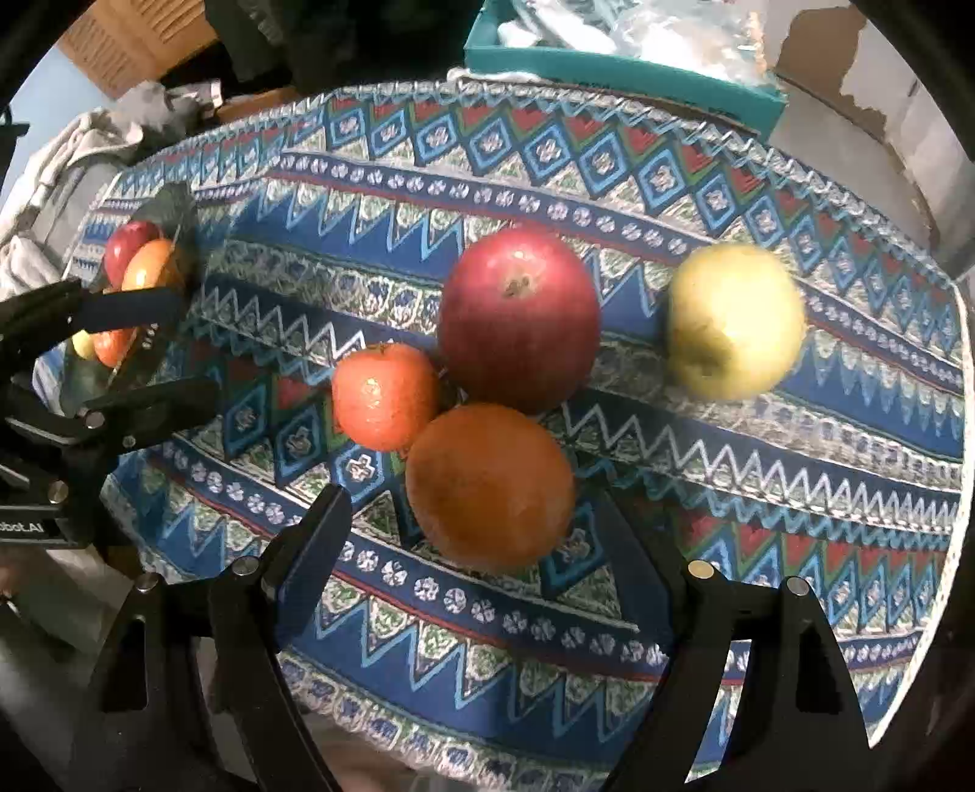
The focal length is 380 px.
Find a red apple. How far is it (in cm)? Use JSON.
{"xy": [519, 306], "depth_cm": 12.6}
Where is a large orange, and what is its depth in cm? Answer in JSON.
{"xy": [489, 479], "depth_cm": 11.3}
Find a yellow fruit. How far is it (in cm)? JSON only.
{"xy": [736, 323], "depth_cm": 11.2}
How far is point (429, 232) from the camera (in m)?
0.198
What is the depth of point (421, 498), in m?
0.121
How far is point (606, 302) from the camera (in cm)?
18.0
